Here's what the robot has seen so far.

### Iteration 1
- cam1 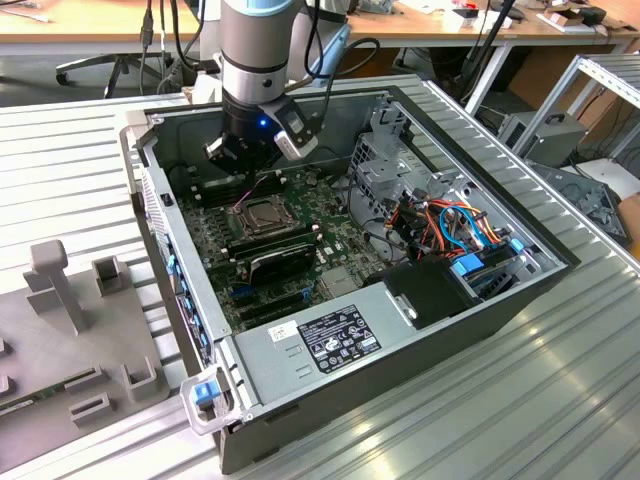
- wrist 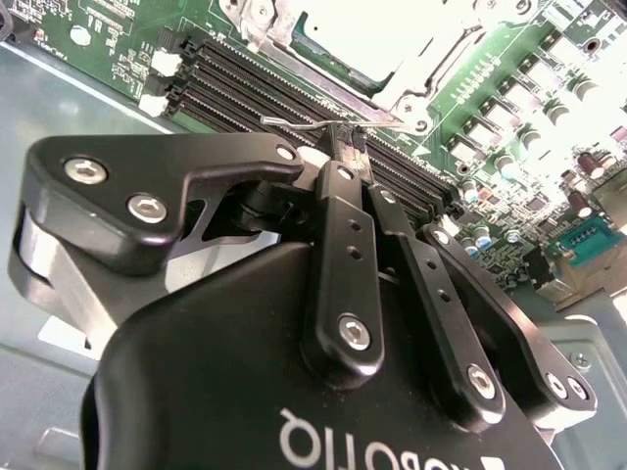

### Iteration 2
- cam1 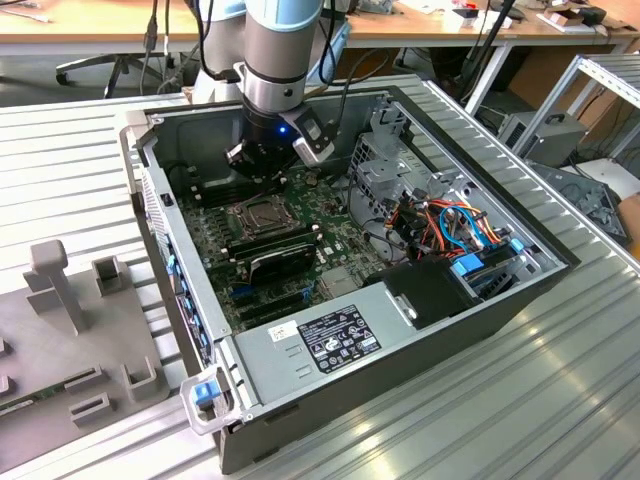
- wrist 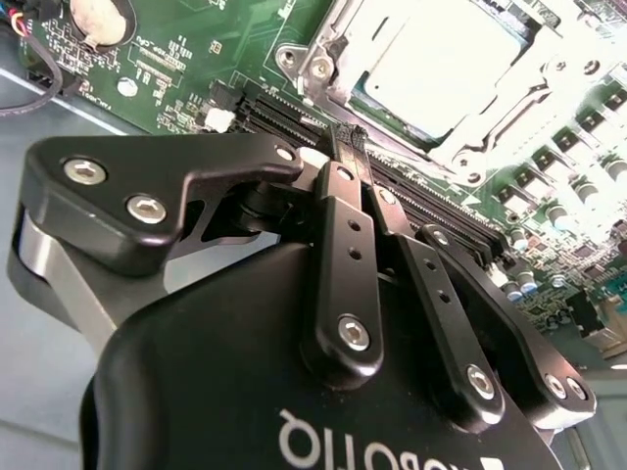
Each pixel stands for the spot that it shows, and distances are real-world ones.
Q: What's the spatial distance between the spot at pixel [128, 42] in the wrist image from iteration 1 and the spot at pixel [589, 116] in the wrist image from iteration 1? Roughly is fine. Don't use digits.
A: twenty centimetres
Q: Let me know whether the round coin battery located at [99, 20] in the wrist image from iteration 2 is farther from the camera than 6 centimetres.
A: yes
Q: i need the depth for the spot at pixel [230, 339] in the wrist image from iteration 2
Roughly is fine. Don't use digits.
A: seven centimetres
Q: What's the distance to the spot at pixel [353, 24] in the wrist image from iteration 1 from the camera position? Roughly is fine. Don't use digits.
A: fifteen centimetres
